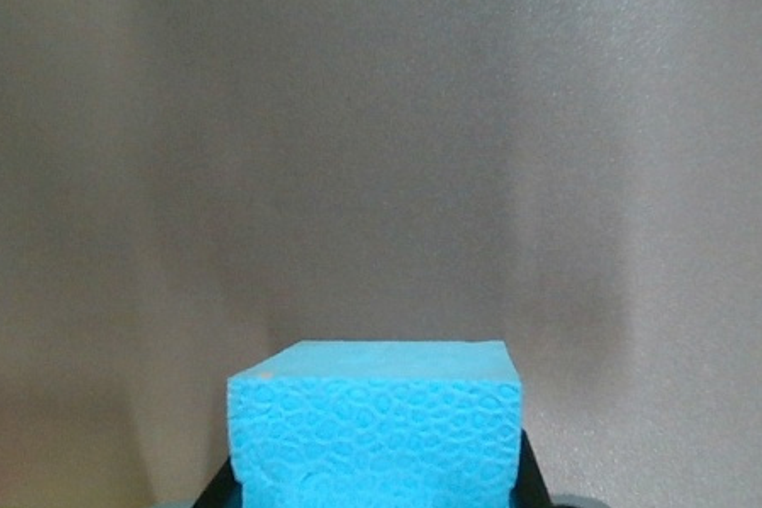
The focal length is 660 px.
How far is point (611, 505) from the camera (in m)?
0.18
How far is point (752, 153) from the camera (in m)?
0.18
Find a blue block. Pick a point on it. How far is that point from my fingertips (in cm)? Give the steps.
Where the fingertips would meet: pixel (385, 459), depth ≈ 16.4 cm
Blue block: pixel (377, 447), depth ≈ 12.8 cm
Ahead = object depth - fingertip depth = 12.8 - 16.4 = -3.6 cm
Right of the fingertips ≈ 0.1 cm
Down from the fingertips ≈ -1.5 cm
Straight-line distance = √(ahead² + right² + down²) = √((-3.6)² + 0.1² + (-1.5)²) = 3.9 cm
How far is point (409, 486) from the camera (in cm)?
12.7
